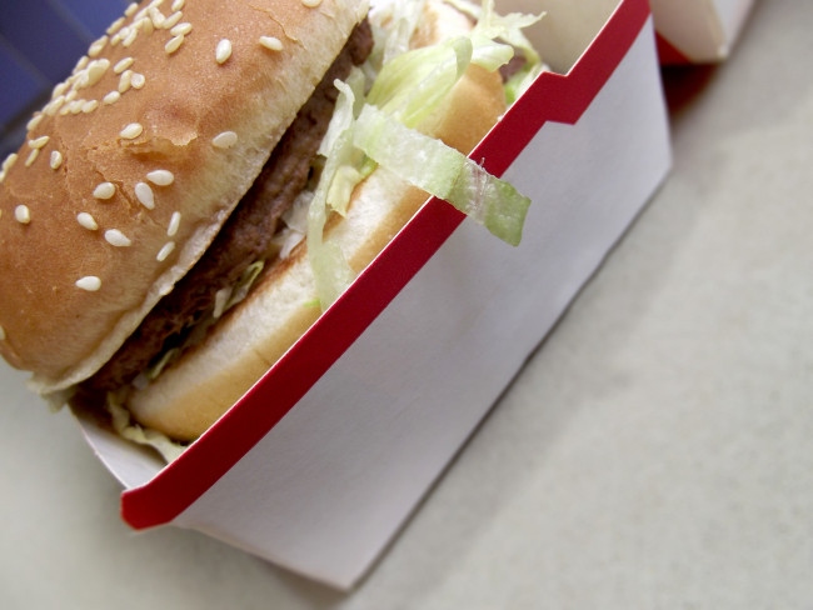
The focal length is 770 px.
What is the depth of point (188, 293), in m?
0.140
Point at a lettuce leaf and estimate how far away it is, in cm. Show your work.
Position in the image: (443, 174)
Opposite edges: (358, 120), (523, 223)
Size in pixels = √((523 − 358)² + (223 − 120)²) = 195 px
True size ≈ 3.2 cm
Depth = focal length × true size / size in pixels = 770 × 3.2 / 195 = 12.6 cm
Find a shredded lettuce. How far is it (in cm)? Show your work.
Position in the image: (317, 219)
Opposite edges: (324, 310), (343, 131)
Size in pixels = √((343 − 324)² + (310 − 131)²) = 180 px
True size ≈ 3.1 cm
Depth = focal length × true size / size in pixels = 770 × 3.1 / 180 = 13.3 cm
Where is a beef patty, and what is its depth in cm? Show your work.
Position in the image: (239, 229)
Opposite edges: (114, 389), (372, 34)
Size in pixels = √((372 − 114)² + (389 − 34)²) = 439 px
True size ≈ 8.1 cm
Depth = focal length × true size / size in pixels = 770 × 8.1 / 439 = 14.2 cm
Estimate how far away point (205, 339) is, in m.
0.143
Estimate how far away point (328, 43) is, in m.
0.136
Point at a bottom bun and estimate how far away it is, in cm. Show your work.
Position in the image: (294, 279)
Opposite edges: (155, 429), (500, 80)
Size in pixels = √((500 − 155)² + (429 − 80)²) = 491 px
True size ≈ 8.9 cm
Depth = focal length × true size / size in pixels = 770 × 8.9 / 491 = 14.0 cm
